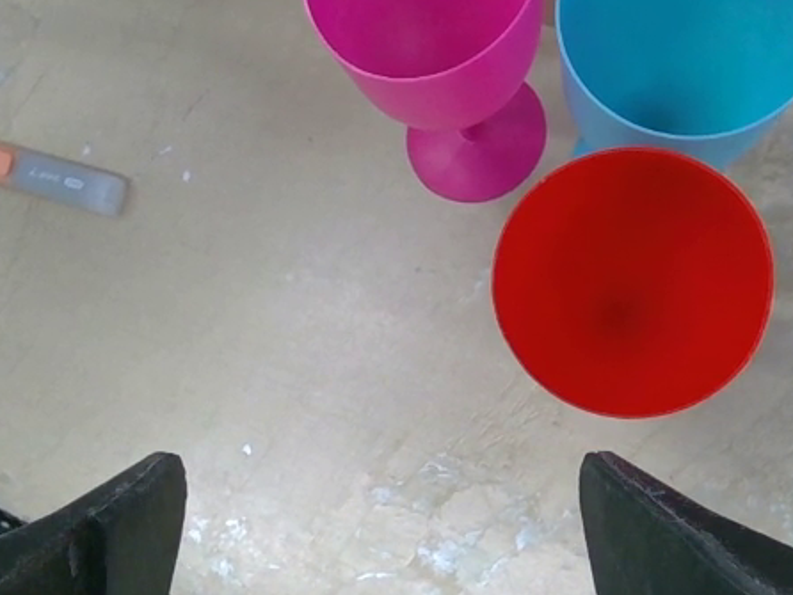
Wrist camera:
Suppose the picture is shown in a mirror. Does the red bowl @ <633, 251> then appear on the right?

no

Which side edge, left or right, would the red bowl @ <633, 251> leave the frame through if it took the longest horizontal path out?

left

